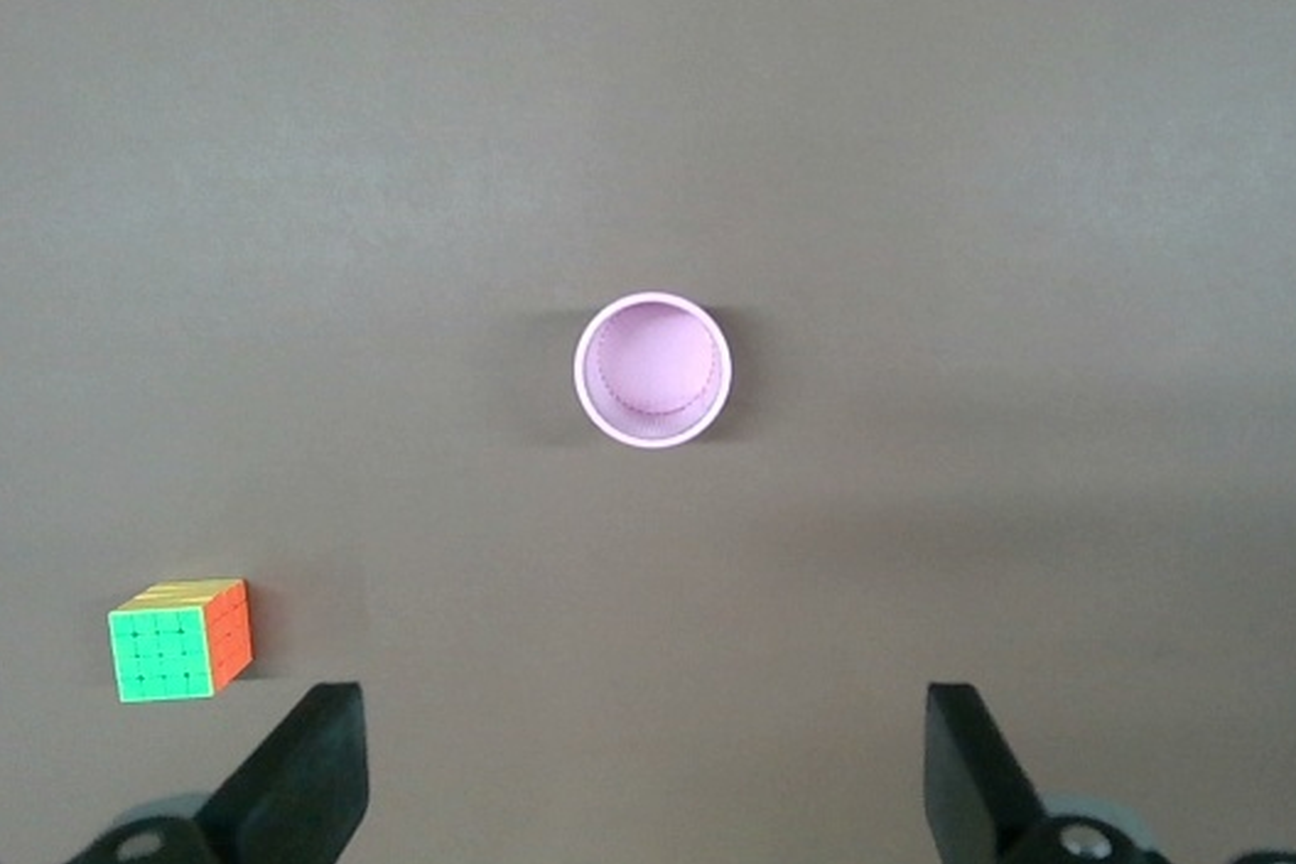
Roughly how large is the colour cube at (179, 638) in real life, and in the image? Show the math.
Real size ≈ 7.9 cm
Opposite edges: (175, 581), (185, 699)
Size in pixels = √((185 − 175)² + (699 − 581)²) = 118 px
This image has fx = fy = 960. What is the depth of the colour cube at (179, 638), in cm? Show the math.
Depth = focal length × real size / size in pixels = 960 × 7.9 / 118 = 64.3 cm
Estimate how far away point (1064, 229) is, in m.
0.644
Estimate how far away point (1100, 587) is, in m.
0.673
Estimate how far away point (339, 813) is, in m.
0.142
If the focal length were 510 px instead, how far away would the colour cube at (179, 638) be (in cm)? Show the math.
Depth = focal length × real size / size in pixels = 510 × 7.9 / 118 = 34.1 cm
